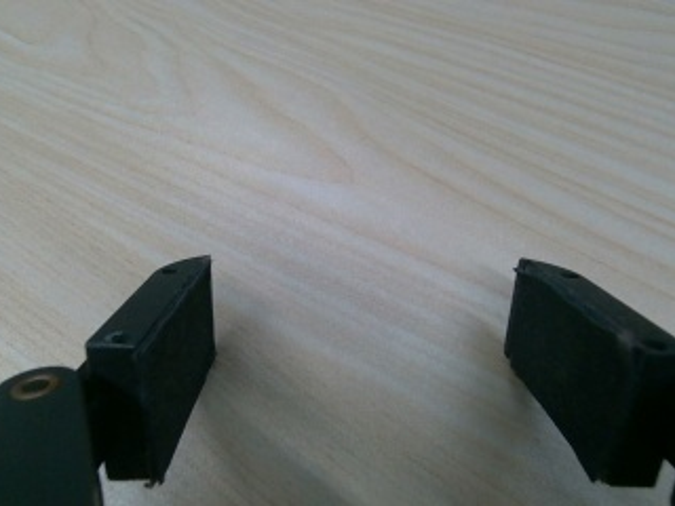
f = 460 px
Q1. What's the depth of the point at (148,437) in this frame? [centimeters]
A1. 6.4 centimeters

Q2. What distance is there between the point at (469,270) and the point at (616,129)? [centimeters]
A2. 7.4 centimeters

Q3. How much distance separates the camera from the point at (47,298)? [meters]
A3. 0.108 meters

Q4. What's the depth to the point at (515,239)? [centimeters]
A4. 12.2 centimeters

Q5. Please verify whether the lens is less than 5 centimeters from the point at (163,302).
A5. no

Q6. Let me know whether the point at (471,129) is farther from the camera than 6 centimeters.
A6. yes

